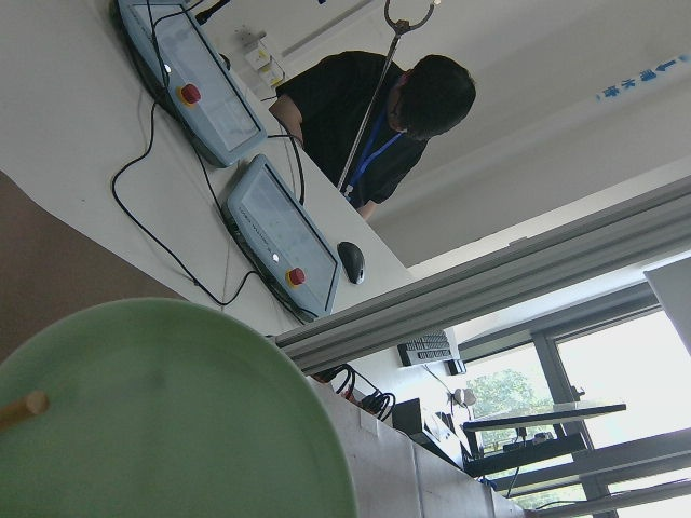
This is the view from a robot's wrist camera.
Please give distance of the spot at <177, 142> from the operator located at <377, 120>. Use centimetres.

81

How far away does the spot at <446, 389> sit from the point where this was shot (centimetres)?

153

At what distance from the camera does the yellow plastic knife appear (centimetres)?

Not in frame.

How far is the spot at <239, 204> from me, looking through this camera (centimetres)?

82

